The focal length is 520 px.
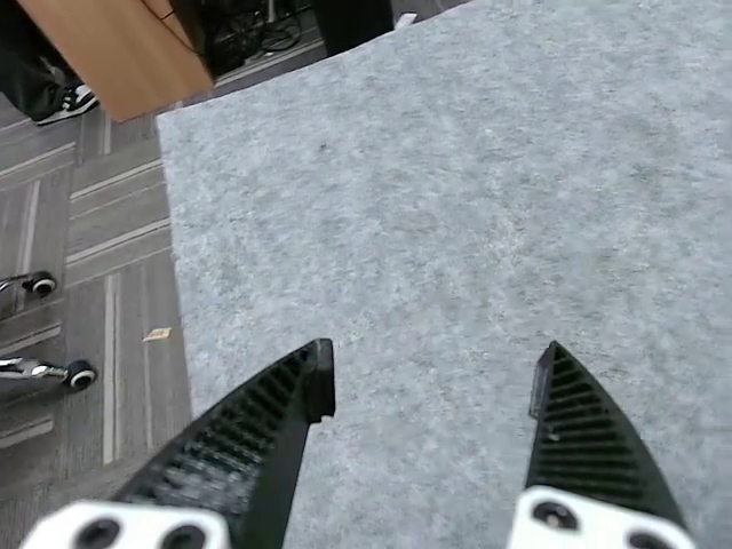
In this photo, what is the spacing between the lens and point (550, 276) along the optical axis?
0.757ft

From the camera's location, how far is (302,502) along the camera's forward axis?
8.49 inches

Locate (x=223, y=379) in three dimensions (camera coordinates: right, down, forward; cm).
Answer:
(-6.4, 5.4, 25.7)

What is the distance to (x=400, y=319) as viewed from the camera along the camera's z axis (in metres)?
0.242

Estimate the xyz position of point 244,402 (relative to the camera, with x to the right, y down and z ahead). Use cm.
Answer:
(-2.2, 2.7, 10.5)

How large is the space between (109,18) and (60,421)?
3.948 feet

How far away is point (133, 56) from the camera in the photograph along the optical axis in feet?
5.692

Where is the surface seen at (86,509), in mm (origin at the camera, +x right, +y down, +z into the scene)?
(-39, 35, 75)

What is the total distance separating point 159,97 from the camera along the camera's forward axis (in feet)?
6.140

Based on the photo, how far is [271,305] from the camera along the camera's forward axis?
269 millimetres

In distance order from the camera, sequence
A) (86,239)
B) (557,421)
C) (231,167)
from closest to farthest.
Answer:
(557,421) < (231,167) < (86,239)

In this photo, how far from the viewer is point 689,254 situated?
0.217 m

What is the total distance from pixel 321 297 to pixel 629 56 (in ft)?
0.693

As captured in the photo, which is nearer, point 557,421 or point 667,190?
point 557,421

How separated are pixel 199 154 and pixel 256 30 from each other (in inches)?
72.87

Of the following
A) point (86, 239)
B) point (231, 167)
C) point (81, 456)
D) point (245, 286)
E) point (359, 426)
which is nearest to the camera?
point (359, 426)

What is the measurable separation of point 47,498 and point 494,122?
136.1 centimetres

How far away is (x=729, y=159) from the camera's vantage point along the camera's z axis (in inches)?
9.19

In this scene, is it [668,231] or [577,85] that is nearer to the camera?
[668,231]

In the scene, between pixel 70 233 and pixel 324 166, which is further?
pixel 70 233

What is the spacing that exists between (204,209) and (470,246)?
6.53 inches

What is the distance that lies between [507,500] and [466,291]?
3.50 inches

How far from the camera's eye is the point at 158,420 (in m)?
1.231
